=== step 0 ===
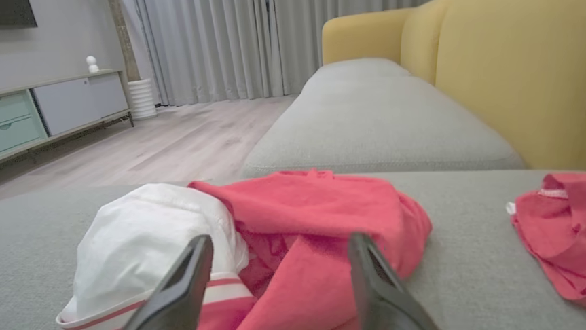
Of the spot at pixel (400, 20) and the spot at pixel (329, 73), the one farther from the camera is the spot at pixel (400, 20).
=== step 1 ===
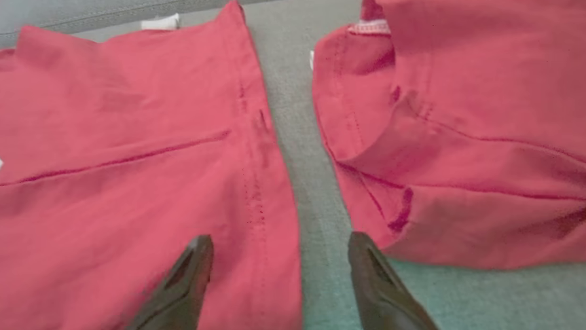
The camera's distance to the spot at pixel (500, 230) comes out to 0.1 metres.
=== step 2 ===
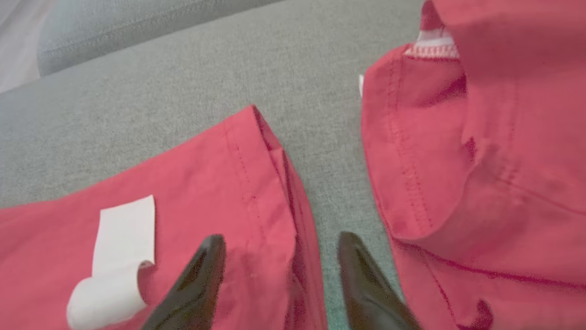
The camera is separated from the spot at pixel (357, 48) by 0.2 metres.
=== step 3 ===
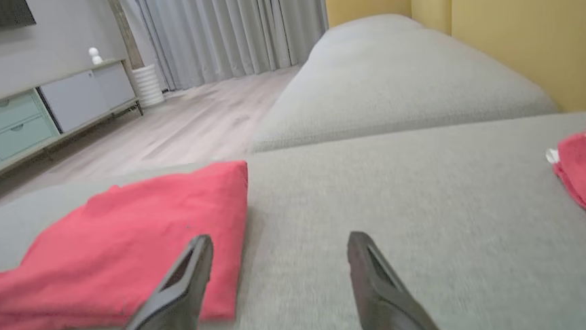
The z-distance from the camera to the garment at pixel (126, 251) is 0.2 metres.
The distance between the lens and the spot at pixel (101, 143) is 2.4 metres.
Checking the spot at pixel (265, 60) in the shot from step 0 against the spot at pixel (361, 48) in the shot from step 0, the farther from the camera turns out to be the spot at pixel (265, 60) in the shot from step 0.
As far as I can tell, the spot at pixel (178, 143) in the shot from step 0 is 2.3 metres from the camera.
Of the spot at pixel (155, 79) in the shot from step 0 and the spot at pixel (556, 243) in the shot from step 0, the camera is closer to the spot at pixel (556, 243) in the shot from step 0.
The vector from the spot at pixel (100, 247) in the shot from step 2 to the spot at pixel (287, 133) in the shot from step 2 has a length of 0.1 metres.
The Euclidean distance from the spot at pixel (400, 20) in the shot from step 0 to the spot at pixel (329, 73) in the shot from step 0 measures 1.0 metres.
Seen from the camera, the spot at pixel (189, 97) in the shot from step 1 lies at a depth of 0.2 metres.
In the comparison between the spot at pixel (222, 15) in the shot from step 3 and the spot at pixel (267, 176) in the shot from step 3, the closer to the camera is the spot at pixel (267, 176) in the shot from step 3.
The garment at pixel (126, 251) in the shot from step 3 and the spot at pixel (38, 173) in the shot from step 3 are 2.4 metres apart.
